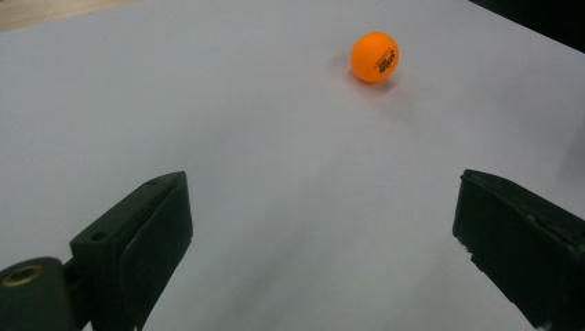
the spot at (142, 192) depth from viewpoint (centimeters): 7.8
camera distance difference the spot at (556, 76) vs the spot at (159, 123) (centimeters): 9.9
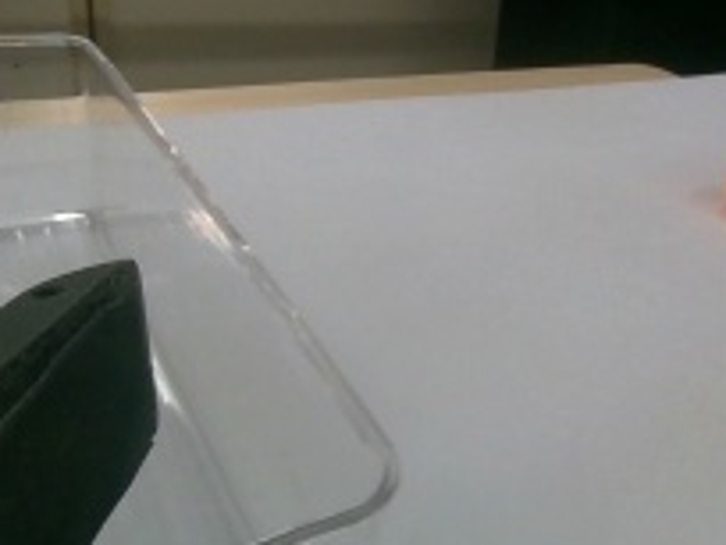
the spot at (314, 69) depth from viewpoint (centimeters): 172.7
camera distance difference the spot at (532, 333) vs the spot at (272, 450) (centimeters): 12.1
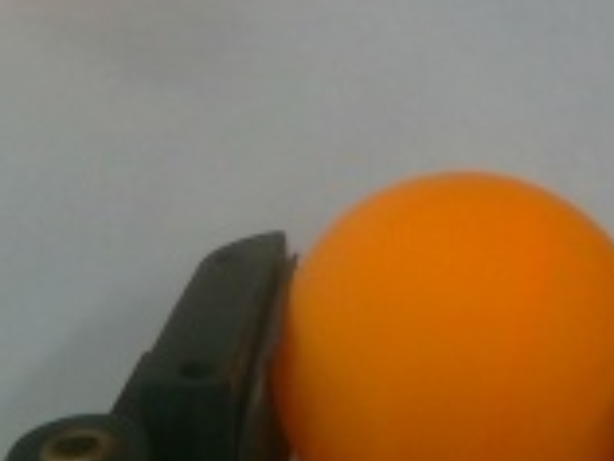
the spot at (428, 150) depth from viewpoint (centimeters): 14.1
